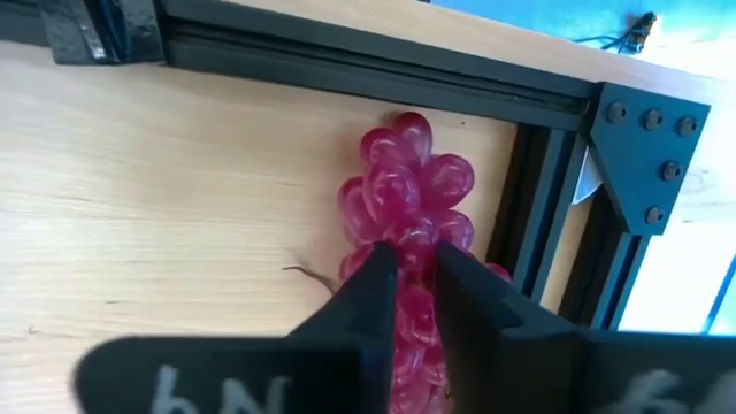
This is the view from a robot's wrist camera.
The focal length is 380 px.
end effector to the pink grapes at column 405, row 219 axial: 8 mm.
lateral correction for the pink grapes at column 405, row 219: Right 1 mm.
